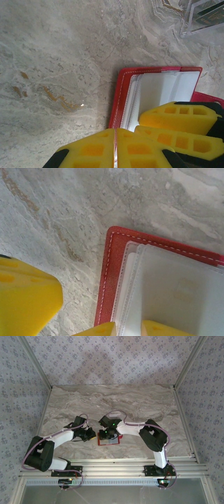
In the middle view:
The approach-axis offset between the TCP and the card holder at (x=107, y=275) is 0.8 inches.
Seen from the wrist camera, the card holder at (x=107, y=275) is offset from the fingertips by 0.5 inches to the left.
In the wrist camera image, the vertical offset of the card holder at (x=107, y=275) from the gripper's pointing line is 0.9 inches up.
